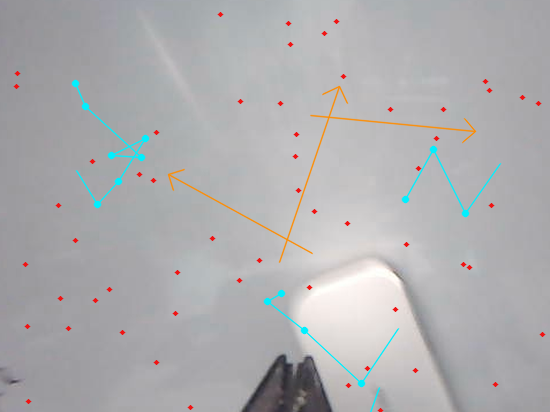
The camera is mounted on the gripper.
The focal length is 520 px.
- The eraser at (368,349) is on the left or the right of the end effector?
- To reach the eraser at (368,349), the hand has to go right.
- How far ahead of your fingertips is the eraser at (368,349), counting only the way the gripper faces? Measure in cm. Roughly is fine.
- For the fingertips to be even with the eraser at (368,349), the arm must advance 13 cm.
